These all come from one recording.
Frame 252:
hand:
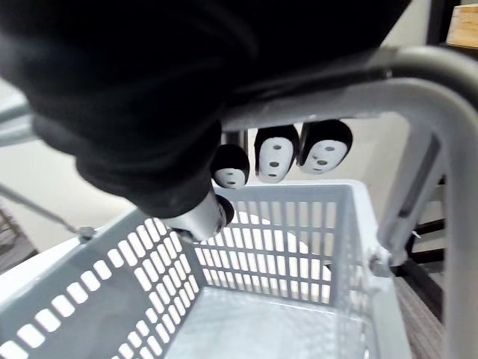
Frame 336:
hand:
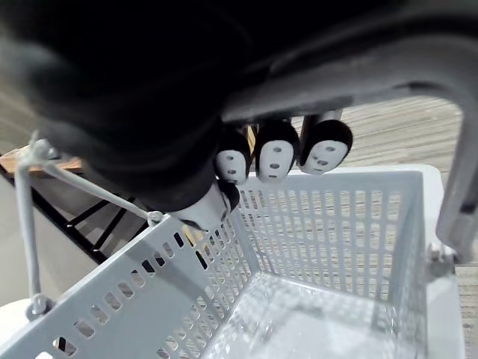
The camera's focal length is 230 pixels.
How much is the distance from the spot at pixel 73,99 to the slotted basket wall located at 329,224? around 26.2 cm
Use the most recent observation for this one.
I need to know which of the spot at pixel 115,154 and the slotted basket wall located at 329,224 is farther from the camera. the slotted basket wall located at 329,224
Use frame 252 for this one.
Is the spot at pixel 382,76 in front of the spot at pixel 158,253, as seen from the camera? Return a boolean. true
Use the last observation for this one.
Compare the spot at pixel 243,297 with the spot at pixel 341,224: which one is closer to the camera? the spot at pixel 341,224
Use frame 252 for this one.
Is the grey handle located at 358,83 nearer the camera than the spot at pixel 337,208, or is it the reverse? the grey handle located at 358,83
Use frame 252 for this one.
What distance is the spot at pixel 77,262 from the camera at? around 21.6 cm
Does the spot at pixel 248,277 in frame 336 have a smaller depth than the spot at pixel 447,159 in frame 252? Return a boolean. false
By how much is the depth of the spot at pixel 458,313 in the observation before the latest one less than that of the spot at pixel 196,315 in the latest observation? 25.8 cm
